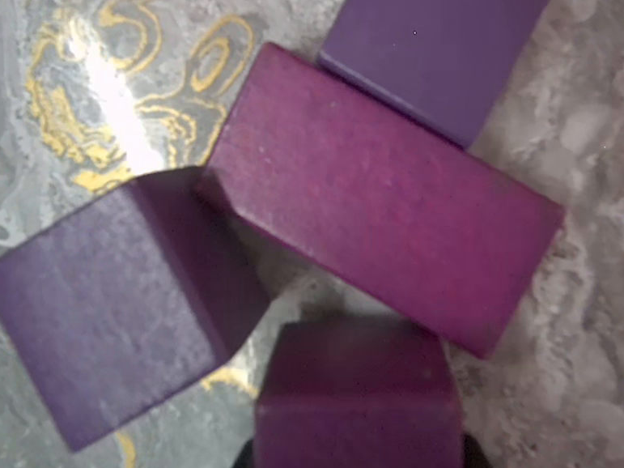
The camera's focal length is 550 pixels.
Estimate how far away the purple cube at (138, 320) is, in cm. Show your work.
Actual size ≈ 3.0 cm
Edges: (77, 209), (178, 390)
Apparent size = √((178 - 77)² + (390 - 209)²) = 207 px
Depth = focal length · actual size / apparent size = 550 · 3.0 / 207 = 8.0 cm
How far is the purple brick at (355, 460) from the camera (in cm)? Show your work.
Actual size ≈ 3.0 cm
Edges: (254, 462), (462, 458)
Apparent size = √((462 - 254)² + (462 - 458)²) = 208 px
Depth = focal length · actual size / apparent size = 550 · 3.0 / 208 = 7.9 cm
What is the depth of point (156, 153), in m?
0.111
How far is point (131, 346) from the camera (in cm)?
8.3
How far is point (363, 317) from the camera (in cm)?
10.9
